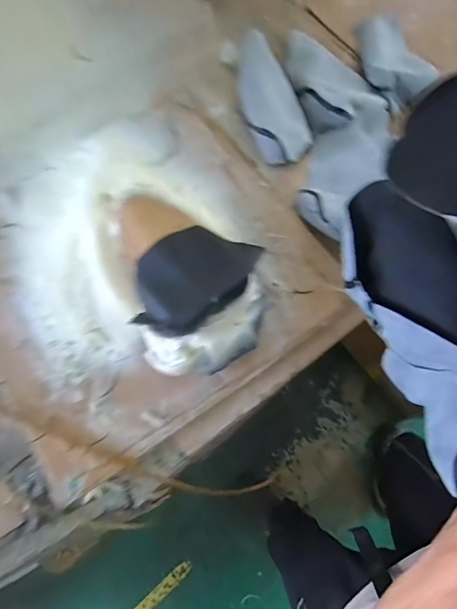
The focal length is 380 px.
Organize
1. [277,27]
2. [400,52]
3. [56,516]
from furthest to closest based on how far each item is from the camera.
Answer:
1. [277,27]
2. [400,52]
3. [56,516]

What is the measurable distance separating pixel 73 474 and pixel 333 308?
1.652 ft

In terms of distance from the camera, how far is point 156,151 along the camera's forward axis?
75.1 cm

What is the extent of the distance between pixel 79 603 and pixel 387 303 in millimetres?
1426

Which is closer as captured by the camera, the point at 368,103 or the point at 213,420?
the point at 213,420

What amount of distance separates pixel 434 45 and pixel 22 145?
3.465 ft

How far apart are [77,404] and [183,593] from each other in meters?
0.947

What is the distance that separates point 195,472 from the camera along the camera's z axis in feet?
3.982

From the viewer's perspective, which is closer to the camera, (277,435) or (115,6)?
(115,6)

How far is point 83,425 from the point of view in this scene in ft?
2.034

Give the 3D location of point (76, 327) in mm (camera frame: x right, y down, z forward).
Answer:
(-259, 40, 651)

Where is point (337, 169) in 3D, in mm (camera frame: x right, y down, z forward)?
(240, -297, 841)

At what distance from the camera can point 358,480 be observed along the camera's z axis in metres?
1.285

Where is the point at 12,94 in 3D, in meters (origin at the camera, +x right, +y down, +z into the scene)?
(-0.438, -0.426, 0.775)

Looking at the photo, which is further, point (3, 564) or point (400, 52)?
point (400, 52)

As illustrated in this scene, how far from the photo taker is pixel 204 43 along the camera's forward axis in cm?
89.3

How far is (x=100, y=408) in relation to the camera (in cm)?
62.6

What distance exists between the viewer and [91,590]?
4.040ft

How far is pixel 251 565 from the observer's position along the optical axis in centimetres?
123.0

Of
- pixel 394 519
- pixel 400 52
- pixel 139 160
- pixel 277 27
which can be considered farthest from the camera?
pixel 394 519

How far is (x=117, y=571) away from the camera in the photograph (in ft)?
4.071

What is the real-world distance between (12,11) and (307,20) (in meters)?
0.703

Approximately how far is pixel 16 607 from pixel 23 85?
1454mm
